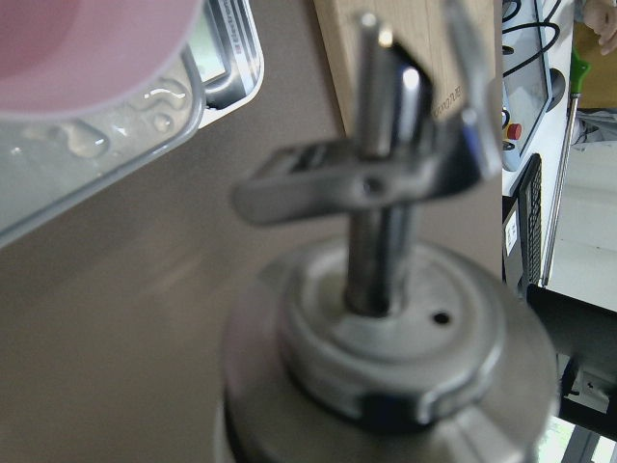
Estimate how far from the lens the spot at (224,117) is. Use centimeters. Round it. Answer in JSON.
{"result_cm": 25}
whats closer to the camera the spot at (203,120) or the spot at (348,129)
Answer in JSON.
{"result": "spot at (203,120)"}
From this vantage point, how far off is the spot at (500,232) (centimeters)? Round it. Answer in JSON.
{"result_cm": 68}
camera to the spot at (191,95) distance pls
Use centimeters. Round it. Answer in JSON.
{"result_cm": 19}
Give the depth of the spot at (335,158) relative to the camera. Use centimeters. Round it. Answer in JSON.
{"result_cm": 11}
Does the spot at (268,445) fall at a range of less than 8cm from the camera? Answer in JSON.
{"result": false}
